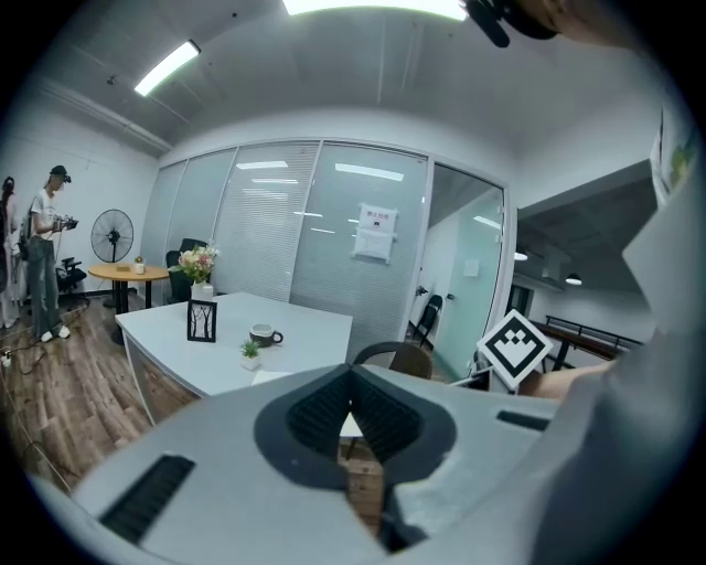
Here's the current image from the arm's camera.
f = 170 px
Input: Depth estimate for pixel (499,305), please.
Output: 1.35 m
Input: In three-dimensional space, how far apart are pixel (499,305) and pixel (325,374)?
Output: 1.97 m
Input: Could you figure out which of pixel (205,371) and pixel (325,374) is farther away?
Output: Pixel (205,371)
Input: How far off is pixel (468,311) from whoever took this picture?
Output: 1.79 m
